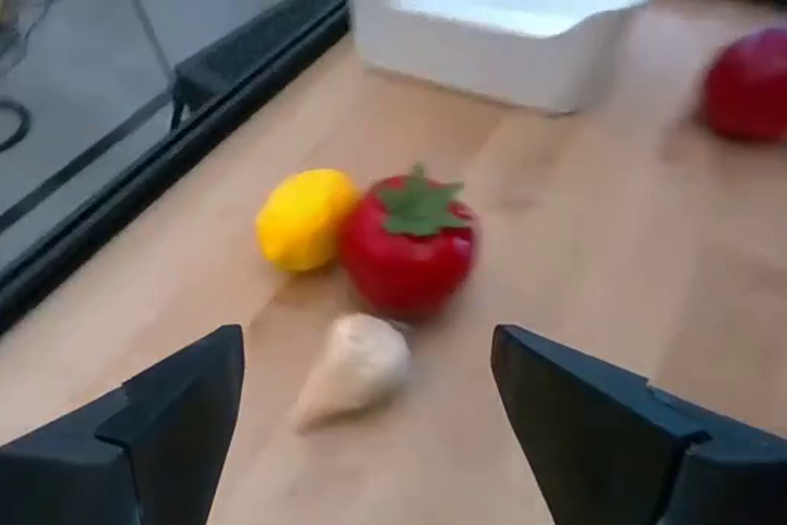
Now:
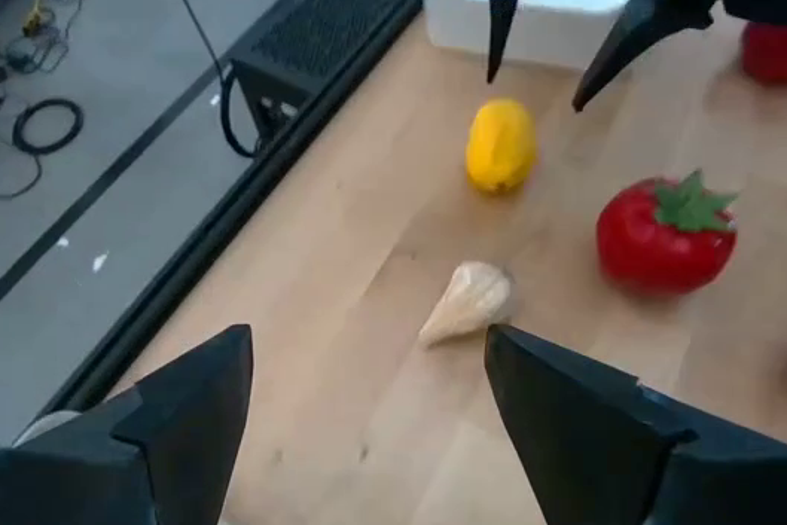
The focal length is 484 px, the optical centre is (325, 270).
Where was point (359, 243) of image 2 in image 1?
[236, 283]
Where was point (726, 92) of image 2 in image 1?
[686, 145]
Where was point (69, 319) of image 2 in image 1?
out of view
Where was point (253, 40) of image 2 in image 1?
[205, 54]
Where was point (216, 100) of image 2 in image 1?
[170, 119]
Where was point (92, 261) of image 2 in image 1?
hidden
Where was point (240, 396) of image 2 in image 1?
on the gripper
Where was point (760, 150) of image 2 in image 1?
[722, 212]
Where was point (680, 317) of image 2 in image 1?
hidden
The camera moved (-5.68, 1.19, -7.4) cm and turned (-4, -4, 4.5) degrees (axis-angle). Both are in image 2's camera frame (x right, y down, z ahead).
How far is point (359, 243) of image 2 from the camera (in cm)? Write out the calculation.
Same point in image 1: (236, 283)
Lens distortion: small
Corrected for the turn = (236, 283) rotated by (4, 4, -4.5) degrees = (270, 255)
Shift in x = 270 - 359 = -89 px
Pixels from centre = 270 - 325 = -55 px
Depth = (focal length × move right - pixels from centre × move ahead) / shift = (484 × (-5.68) - (-55) × (-7.4)) / (-89) = (-2749.12 - 407) / (-89) = -3156.12 / (-89) = 35.5 cm
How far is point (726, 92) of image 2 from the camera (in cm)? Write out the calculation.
Same point in image 1: (686, 145)
Lens distortion: small
Corrected for the turn = (686, 145) rotated by (4, 4, -4.5) degrees = (738, 68)
Shift in y = 68 - 92 = -24 px
Pixels from centre = 68 - 270 = -202 px
Depth = (focal length × move down - pixels from centre × move ahead) / shift = (484 × 1.19 - (-202) × (-7.4)) / (-24) = (575.96 - 1494.8) / (-24) = -918.84 / (-24) = 38.3 cm
